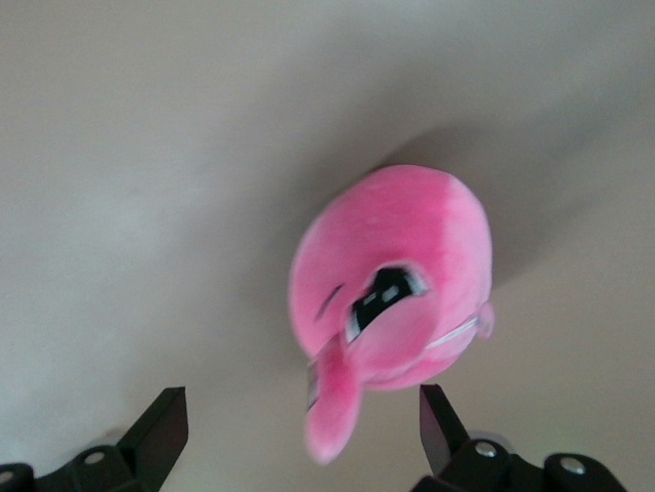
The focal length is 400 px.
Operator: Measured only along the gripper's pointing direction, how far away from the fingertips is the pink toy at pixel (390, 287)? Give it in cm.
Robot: Approximately 6.2 cm.
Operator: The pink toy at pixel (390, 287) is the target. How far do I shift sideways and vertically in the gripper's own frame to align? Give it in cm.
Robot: Go 4.5 cm right and 3.1 cm up.
